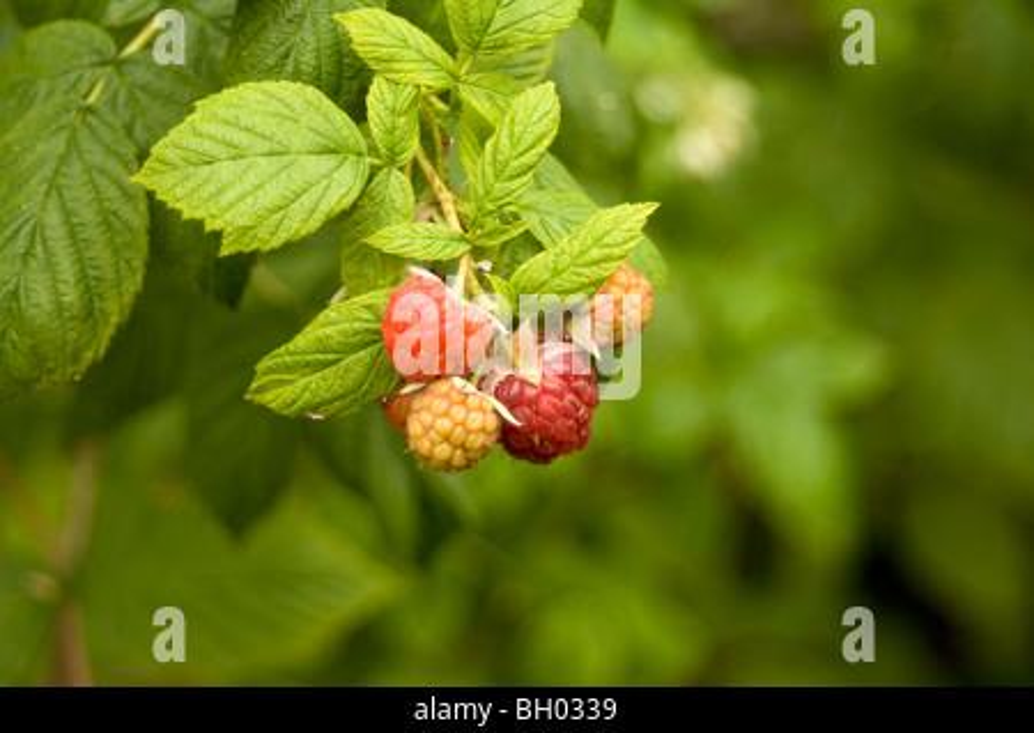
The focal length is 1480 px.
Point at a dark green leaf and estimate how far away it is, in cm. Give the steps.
Pixel: (329, 364)
Edge pixels: (265, 405), (389, 295)
Size in the image = √((389 − 265)² + (405 − 295)²) = 166 px
Physical size ≈ 2.8 cm
Depth = focal length × physical size ÷ size in the image = 1480 × 2.8 ÷ 166 = 25.0 cm
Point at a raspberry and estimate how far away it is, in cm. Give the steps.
Pixel: (550, 405)
Edge pixels: (527, 460), (575, 348)
Size in the image = √((575 − 527)² + (460 − 348)²) = 122 px
Physical size ≈ 2.1 cm
Depth = focal length × physical size ÷ size in the image = 1480 × 2.1 ÷ 122 = 25.5 cm
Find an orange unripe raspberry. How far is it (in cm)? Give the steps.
Pixel: (451, 426)
Edge pixels: (446, 377), (458, 469)
Size in the image = √((458 − 446)² + (469 − 377)²) = 93 px
Physical size ≈ 1.6 cm
Depth = focal length × physical size ÷ size in the image = 1480 × 1.6 ÷ 93 = 25.5 cm
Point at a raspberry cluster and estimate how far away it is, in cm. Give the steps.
Pixel: (508, 391)
Edge pixels: (382, 400), (646, 322)
Size in the image = √((646 − 382)² + (400 − 322)²) = 275 px
Physical size ≈ 4.7 cm
Depth = focal length × physical size ÷ size in the image = 1480 × 4.7 ÷ 275 = 25.3 cm
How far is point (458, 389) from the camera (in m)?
0.251
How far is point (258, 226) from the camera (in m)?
0.261
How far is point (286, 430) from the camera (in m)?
0.386
